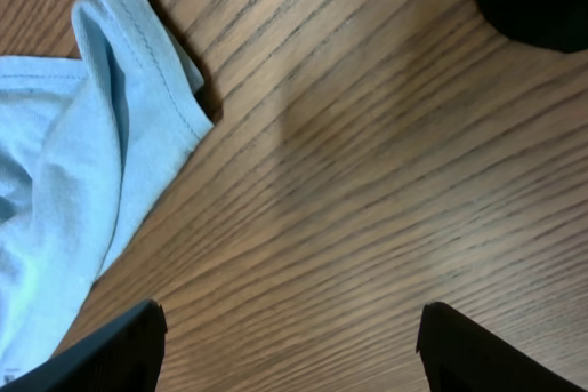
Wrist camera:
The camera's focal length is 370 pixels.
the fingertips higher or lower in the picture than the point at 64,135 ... lower
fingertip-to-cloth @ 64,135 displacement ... left by 113 millimetres, up by 18 millimetres, forward by 104 millimetres
